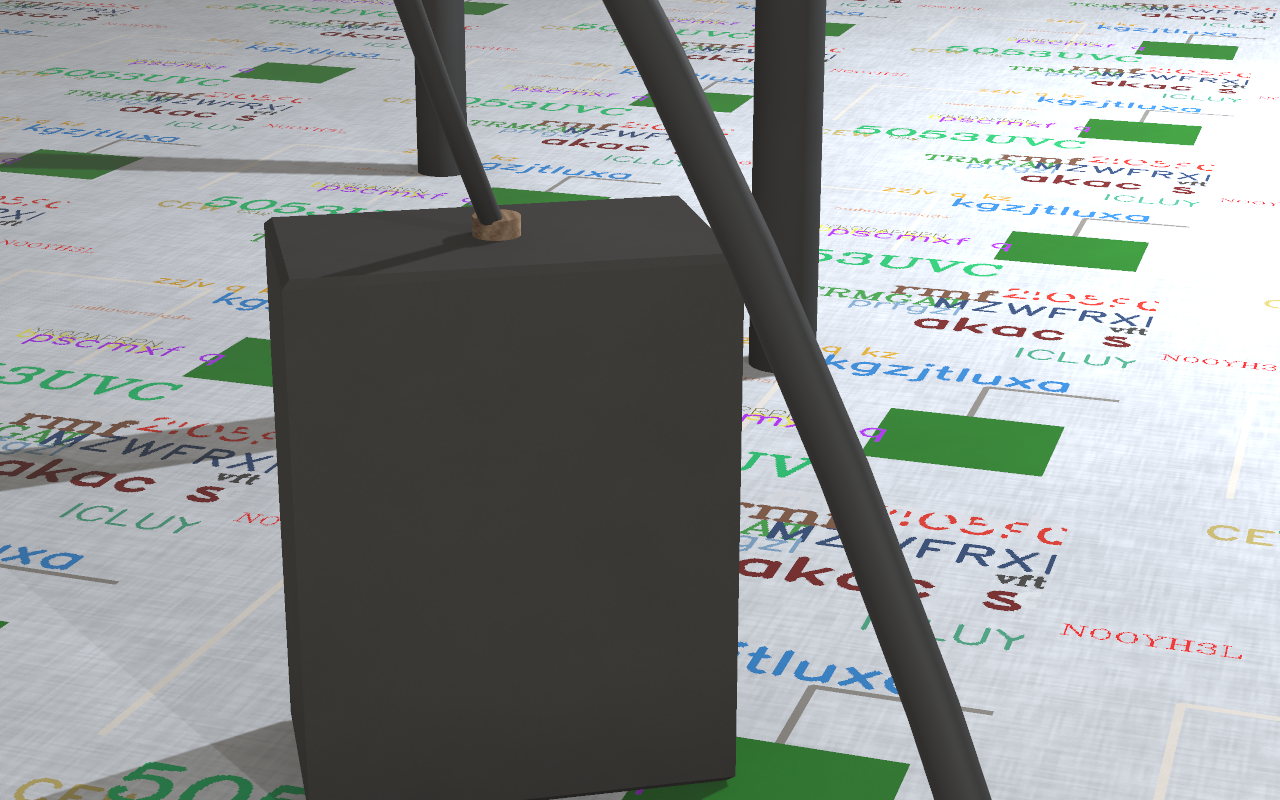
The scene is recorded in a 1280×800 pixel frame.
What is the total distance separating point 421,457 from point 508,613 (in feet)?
0.16

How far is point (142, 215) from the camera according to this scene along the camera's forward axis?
116.6cm

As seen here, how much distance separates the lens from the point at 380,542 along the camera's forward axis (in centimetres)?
55.7

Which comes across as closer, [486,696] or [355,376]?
[355,376]

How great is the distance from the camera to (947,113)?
1407 mm

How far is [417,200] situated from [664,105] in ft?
3.11

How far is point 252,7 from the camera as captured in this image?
177.8 cm

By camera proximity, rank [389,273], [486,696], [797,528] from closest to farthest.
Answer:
1. [389,273]
2. [486,696]
3. [797,528]

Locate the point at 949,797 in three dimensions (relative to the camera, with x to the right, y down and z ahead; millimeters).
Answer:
(33, 42, 238)

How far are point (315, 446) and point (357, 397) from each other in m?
0.02

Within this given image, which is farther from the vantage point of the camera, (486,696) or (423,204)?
(423,204)

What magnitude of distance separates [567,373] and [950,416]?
0.35 m

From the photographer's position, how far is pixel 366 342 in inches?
21.22

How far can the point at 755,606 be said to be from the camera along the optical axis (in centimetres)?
70.9

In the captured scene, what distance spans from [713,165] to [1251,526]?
1.834ft

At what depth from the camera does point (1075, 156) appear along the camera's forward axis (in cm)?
129.6

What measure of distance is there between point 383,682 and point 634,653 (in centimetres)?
6.5

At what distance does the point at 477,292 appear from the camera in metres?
0.54

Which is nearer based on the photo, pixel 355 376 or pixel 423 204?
pixel 355 376

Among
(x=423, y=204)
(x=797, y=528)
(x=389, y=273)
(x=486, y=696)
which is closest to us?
(x=389, y=273)

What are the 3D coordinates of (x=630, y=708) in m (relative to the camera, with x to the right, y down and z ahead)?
(-0.002, 0.081, 0.587)

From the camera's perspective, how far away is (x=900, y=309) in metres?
1.01

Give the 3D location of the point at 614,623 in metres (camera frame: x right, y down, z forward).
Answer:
(-0.007, 0.057, 0.578)
